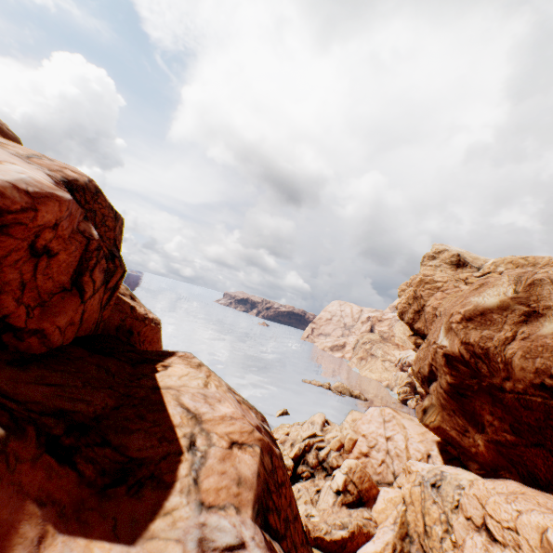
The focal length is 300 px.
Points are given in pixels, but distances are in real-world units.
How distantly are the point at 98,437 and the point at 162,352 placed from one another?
6.66m

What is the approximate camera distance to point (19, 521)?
17.7ft

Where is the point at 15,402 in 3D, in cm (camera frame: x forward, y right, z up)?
(697, -623, -302)

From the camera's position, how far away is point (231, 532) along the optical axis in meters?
7.48

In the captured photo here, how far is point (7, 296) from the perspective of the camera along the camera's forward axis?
29.0 feet

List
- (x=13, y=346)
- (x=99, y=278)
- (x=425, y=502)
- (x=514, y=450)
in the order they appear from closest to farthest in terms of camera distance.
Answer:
(x=13, y=346)
(x=99, y=278)
(x=514, y=450)
(x=425, y=502)

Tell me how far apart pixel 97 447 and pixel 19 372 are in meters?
3.27

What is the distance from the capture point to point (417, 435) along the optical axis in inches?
1222

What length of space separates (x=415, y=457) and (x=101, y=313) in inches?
1229

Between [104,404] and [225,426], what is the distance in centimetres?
397

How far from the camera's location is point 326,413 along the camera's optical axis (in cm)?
6094

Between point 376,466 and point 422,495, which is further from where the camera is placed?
point 376,466

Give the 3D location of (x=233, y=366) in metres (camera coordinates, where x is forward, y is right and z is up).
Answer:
(75.76, -11.01, -22.97)

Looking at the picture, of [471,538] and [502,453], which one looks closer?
[471,538]

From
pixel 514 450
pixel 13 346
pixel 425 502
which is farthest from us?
pixel 425 502

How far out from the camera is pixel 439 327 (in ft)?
83.3

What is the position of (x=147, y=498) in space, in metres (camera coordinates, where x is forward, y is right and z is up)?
(7.31, -3.19, -5.46)

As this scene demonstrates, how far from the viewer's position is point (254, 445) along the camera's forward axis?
10.2m

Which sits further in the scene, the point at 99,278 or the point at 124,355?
the point at 99,278

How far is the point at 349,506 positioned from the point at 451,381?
1582 centimetres

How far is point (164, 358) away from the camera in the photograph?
14003 mm

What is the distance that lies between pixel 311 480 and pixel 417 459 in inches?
449

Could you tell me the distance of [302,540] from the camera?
10266mm
